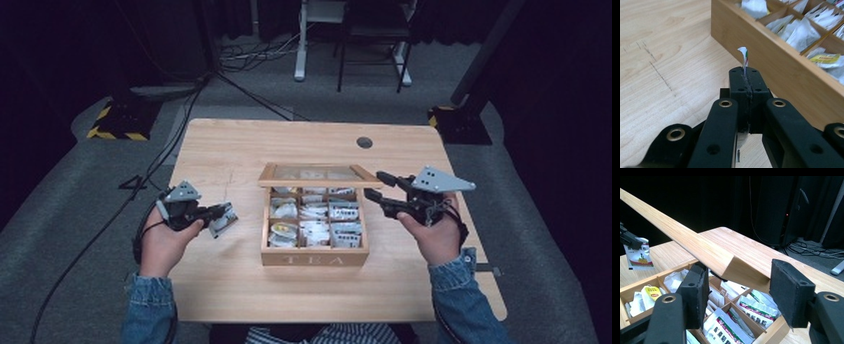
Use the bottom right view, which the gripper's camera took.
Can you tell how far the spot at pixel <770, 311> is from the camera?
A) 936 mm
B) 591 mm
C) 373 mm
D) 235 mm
D) 235 mm
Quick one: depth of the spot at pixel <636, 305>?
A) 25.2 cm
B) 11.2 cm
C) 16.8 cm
A) 25.2 cm
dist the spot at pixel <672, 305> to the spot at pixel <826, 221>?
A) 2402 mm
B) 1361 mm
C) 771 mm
A) 2402 mm
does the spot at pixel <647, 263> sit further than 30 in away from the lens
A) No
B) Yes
A) No
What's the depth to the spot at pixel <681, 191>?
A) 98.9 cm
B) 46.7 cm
A) 98.9 cm
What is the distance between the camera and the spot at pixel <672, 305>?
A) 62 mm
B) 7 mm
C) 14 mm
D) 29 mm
A) 62 mm
